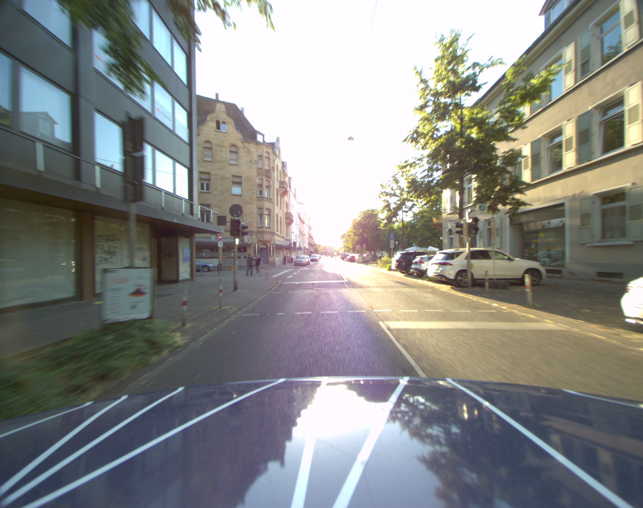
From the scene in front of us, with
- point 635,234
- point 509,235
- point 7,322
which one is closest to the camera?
point 7,322

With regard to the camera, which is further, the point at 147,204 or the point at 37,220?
the point at 147,204

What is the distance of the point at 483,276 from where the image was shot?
10457 millimetres

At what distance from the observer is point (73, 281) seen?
7.24 meters

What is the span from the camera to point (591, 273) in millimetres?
10895

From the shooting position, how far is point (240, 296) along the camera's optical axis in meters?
9.72

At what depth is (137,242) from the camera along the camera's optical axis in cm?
977

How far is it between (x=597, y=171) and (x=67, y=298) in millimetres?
20868

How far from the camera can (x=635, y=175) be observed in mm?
9351

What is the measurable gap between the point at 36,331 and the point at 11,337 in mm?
386

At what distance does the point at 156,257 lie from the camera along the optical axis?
12.1 metres

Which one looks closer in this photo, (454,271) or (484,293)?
(484,293)

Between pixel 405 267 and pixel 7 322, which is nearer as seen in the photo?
pixel 7 322

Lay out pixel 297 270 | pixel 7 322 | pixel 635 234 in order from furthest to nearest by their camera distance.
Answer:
pixel 297 270 → pixel 635 234 → pixel 7 322

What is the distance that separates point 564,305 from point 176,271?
612 inches

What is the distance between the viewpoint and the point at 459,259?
10.7 meters

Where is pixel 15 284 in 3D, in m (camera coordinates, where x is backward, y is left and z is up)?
(-6.00, 7.48, -0.75)

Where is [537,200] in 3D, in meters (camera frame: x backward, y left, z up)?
(-13.82, -12.65, 3.14)

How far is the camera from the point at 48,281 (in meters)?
6.64

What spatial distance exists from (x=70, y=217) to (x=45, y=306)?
260 centimetres

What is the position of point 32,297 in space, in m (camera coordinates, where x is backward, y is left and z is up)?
(-6.31, 7.45, -1.13)

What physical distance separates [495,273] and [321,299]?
7.84 m

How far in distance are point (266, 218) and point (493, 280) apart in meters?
26.6
